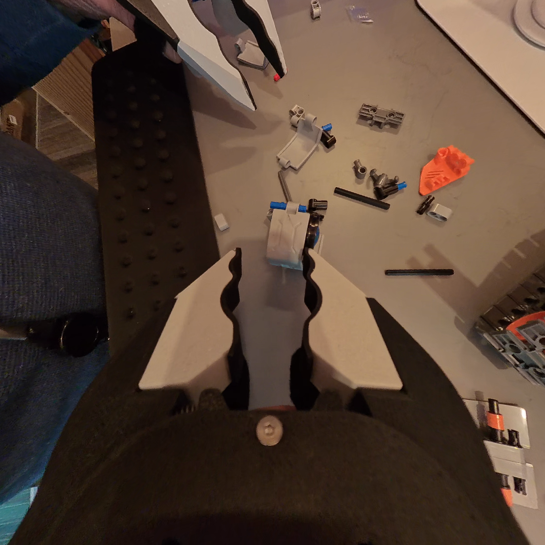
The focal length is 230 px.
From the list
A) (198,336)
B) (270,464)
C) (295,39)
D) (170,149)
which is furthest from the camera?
(295,39)

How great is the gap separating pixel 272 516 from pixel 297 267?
0.426ft

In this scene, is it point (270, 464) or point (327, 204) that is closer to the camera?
point (270, 464)

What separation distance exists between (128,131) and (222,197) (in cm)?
10.9

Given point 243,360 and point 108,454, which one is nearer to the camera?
point 108,454

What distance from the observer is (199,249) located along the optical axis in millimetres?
185

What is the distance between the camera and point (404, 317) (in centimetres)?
17.2

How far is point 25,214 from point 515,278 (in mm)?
351

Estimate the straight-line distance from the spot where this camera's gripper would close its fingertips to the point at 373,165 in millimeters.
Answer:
126

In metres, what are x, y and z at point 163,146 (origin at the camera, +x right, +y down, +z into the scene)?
(-0.099, -0.114, 0.208)

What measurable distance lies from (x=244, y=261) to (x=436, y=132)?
0.653 feet

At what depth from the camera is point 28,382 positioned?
0.148 meters

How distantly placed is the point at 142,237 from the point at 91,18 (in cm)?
20.1

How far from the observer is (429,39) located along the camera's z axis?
0.711ft

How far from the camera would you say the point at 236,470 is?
44mm

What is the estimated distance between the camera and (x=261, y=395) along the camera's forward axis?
6.86 inches

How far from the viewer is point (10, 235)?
147 millimetres

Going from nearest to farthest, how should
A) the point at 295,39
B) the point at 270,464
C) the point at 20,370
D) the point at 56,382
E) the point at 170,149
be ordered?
1. the point at 270,464
2. the point at 20,370
3. the point at 56,382
4. the point at 170,149
5. the point at 295,39

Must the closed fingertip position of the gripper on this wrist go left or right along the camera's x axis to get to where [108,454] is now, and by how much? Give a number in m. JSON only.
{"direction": "left", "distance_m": 0.035}

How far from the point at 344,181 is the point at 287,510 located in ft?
0.689

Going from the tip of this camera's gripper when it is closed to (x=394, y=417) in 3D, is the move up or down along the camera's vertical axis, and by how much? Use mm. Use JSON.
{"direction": "down", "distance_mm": 50}

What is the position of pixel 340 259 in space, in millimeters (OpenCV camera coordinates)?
(56, -11, 187)

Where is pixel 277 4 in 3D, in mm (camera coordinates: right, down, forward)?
(6, -293, 250)

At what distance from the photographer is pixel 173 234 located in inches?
7.40

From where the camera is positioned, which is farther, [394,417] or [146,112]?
[146,112]

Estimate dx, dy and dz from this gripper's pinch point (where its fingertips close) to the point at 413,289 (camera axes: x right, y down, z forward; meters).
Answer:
(0.107, 0.028, 0.023)

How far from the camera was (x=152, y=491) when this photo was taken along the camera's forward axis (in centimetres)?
4.1
